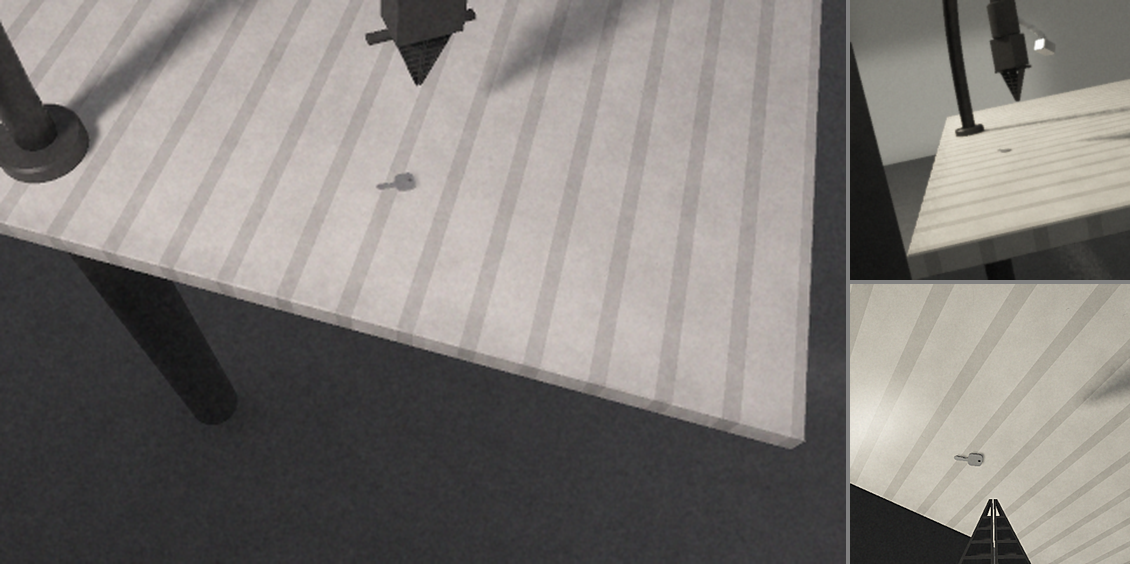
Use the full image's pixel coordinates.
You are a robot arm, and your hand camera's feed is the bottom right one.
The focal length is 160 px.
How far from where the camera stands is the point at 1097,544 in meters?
0.310

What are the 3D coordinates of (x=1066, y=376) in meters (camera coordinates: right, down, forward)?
(0.083, -0.052, 0.178)

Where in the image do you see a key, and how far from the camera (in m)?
(971,459), 0.226 m

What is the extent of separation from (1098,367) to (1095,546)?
337 mm

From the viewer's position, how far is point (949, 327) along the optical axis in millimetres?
161

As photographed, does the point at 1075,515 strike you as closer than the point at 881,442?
No

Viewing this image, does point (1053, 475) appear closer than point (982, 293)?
No

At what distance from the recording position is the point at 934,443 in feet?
0.721

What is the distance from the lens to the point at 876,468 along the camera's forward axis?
0.793 ft

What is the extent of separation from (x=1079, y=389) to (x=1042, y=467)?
0.117 meters

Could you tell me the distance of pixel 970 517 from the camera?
284mm

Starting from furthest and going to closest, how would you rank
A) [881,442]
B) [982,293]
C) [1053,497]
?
[1053,497] > [881,442] > [982,293]

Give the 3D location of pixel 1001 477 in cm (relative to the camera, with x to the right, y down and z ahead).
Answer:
(1.7, 8.0, 24.3)

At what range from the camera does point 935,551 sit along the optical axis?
1.887ft

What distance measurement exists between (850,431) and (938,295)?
197mm

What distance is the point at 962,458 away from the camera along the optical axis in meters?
0.226

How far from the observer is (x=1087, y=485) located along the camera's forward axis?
0.245 m

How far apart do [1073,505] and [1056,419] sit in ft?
0.538
